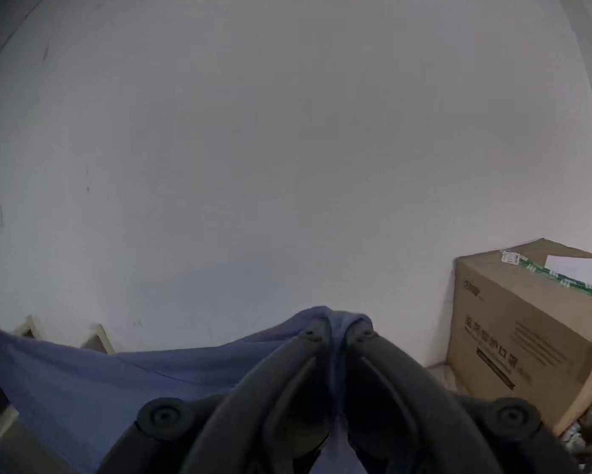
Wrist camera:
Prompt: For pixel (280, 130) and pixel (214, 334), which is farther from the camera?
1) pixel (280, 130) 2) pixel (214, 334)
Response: 2)

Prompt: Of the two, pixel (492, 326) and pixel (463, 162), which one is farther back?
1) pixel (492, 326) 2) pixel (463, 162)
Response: 2)

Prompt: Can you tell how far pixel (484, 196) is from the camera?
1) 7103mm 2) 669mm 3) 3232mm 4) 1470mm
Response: 2)

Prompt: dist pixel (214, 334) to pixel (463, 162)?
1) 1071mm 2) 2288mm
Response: 1)

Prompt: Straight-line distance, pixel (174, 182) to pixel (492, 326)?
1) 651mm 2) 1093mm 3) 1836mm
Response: 2)

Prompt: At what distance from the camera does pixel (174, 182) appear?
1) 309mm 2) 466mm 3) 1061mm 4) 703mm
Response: 4)

